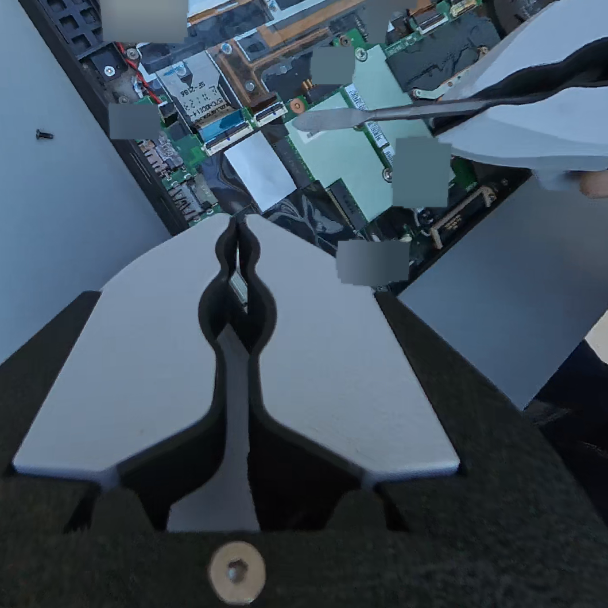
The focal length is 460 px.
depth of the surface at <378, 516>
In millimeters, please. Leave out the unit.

62

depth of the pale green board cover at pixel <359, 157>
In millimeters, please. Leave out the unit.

207

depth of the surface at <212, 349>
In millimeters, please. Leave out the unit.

81

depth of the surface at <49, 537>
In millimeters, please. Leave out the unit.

55

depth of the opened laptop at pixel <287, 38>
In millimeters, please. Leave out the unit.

194

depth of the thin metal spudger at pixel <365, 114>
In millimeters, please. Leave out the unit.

182

